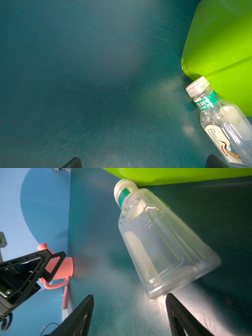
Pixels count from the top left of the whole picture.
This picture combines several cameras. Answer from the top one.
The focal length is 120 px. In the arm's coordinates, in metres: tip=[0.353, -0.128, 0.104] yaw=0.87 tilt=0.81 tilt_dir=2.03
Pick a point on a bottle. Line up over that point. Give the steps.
Bottle: pixel (229, 128)
Going straight down, the gripper lands at: (116, 140)
Gap right in the picture ~ 0.152 m
Gap up in the picture ~ 0.015 m
Picture right, in the arm's axes = (cos(yaw), sin(yaw)) = (cos(0.87), sin(0.87)) = (0.645, 0.764)
Picture up, in the arm's axes = (-sin(yaw), cos(yaw)) = (-0.764, 0.645)
Move = gap right * picture right + gap up * picture up = 0.152 * (0.645, 0.764) + 0.015 * (-0.764, 0.645) = (0.087, 0.126) m
Target = tip + move = (0.353, -0.128) + (0.087, 0.126) = (0.440, -0.002) m
Length of the move = sqrt(0.087**2 + 0.126**2) = 0.153 m
Lined up to begin with (within 0.02 m)? 0.153 >= 0.02, so no
